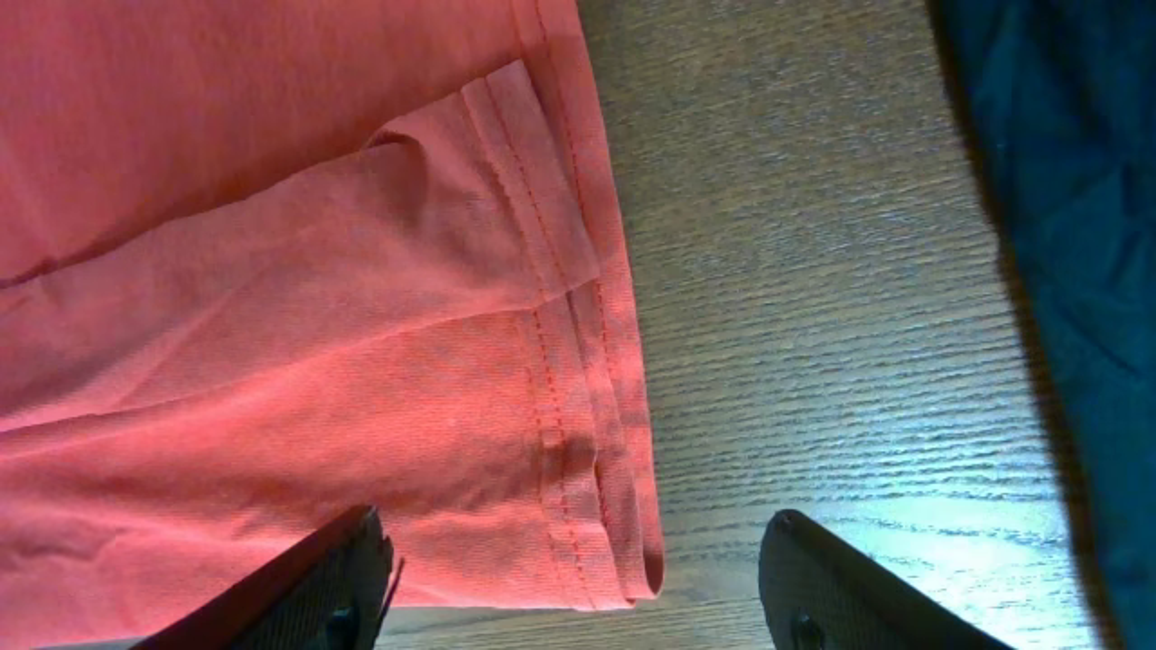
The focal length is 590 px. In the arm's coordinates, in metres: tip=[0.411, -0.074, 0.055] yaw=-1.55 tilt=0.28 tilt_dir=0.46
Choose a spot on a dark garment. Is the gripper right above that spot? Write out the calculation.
Dark garment: pixel (1053, 55)
Going straight down, the gripper lands at: (600, 424)
Error right in the picture ≈ 0.090 m
Error up in the picture ≈ 0.085 m
Picture right, in the arm's axes = (cos(yaw), sin(yaw)) = (cos(-1.55), sin(-1.55)) = (0.021, -1.000)
Picture up, in the arm's axes = (-sin(yaw), cos(yaw)) = (1.000, 0.021)
Move = error right × picture right + error up × picture up = 0.090 × (0.021, -1.000) + 0.085 × (1.000, 0.021) = (0.087, -0.088) m
Goal = tip + move = (0.411, -0.074) + (0.087, -0.088) = (0.498, -0.162) m
Distance to move = √(0.087² + (-0.088)²) = 0.124 m
Lined up (within 0.02 m)? 0.124 ≥ 0.02, so no
